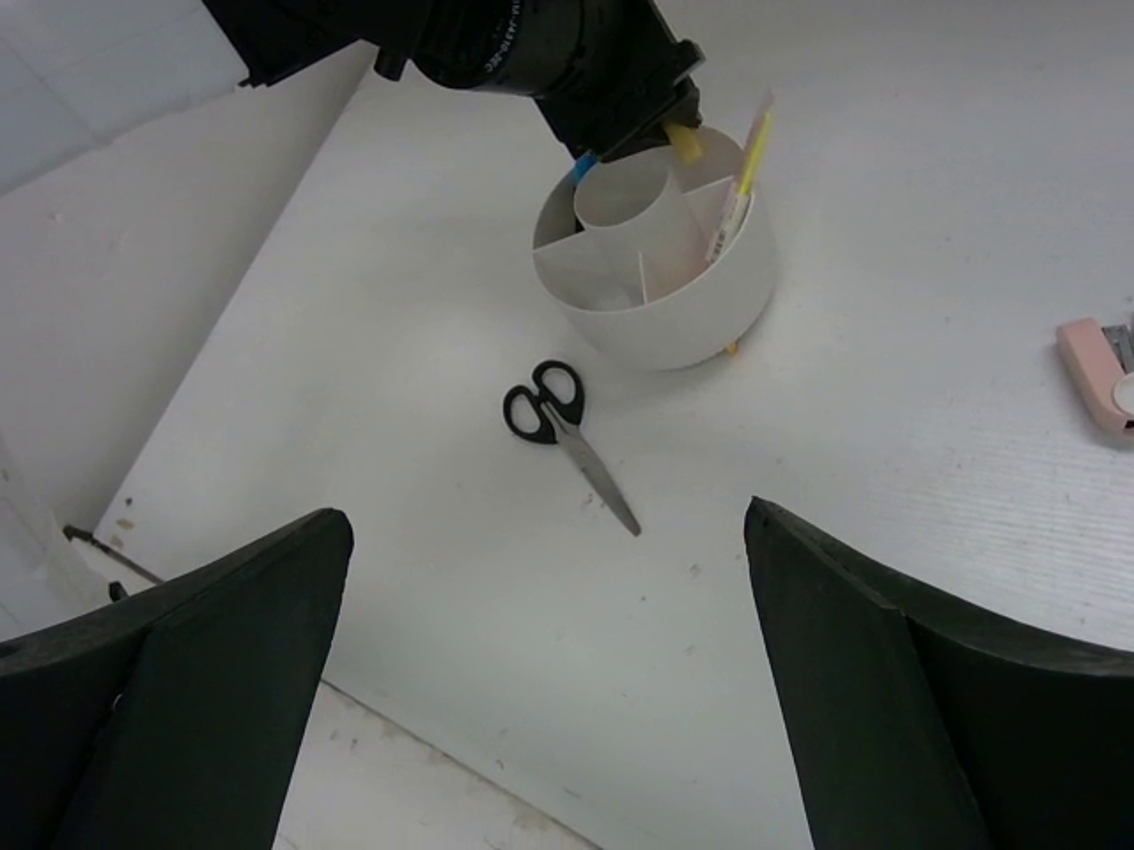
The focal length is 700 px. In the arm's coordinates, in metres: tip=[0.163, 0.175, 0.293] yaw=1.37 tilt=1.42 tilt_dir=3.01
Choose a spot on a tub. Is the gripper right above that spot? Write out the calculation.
Tub: pixel (660, 310)
Going straight down, the gripper lands at: (799, 706)
Offset right in the image ≈ -0.026 m
Offset up in the image ≈ 0.204 m
Image right, in the arm's axes = (cos(yaw), sin(yaw)) = (cos(1.37), sin(1.37)) = (0.199, 0.980)
Image up, in the arm's axes = (-sin(yaw), cos(yaw)) = (-0.980, 0.199)
Move = offset right × image right + offset up × image up = -0.026 × (0.199, 0.980) + 0.204 × (-0.980, 0.199) = (-0.205, 0.015) m
Target = tip + move = (0.163, 0.175) + (-0.205, 0.015) = (-0.042, 0.190) m
Length of the move = √((-0.205)² + 0.015²) = 0.206 m
Lined up (within 0.02 m)? 0.206 ≥ 0.02, so no
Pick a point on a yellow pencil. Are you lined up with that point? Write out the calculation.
Yellow pencil: pixel (753, 156)
Going straight down, the gripper lands at: (799, 706)
Offset right in the image ≈ 0.044 m, after correcting for the viewing angle (in raw pixels, the point is left of the landing spot)
Offset up in the image ≈ 0.269 m
Image right, in the arm's axes = (cos(yaw), sin(yaw)) = (cos(1.37), sin(1.37)) = (0.199, 0.980)
Image up, in the arm's axes = (-sin(yaw), cos(yaw)) = (-0.980, 0.199)
Move = offset right × image right + offset up × image up = 0.044 × (0.199, 0.980) + 0.269 × (-0.980, 0.199) = (-0.255, 0.097) m
Target = tip + move = (0.163, 0.175) + (-0.255, 0.097) = (-0.092, 0.272) m
Length of the move = √((-0.255)² + 0.097²) = 0.273 m
Lined up (within 0.02 m)? 0.273 ≥ 0.02, so no
